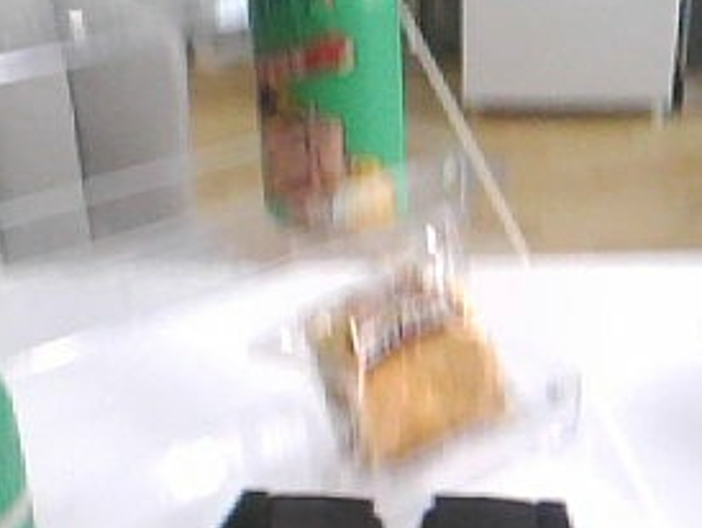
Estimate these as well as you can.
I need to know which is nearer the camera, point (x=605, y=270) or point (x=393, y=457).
point (x=393, y=457)
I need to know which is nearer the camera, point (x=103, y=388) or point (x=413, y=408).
point (x=413, y=408)
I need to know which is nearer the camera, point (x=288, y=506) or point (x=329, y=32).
point (x=288, y=506)
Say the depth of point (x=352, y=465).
approx. 53.0 centimeters
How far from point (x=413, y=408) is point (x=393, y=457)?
approx. 2.3 centimeters
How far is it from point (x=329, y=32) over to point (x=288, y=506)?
approx. 41.6 centimeters
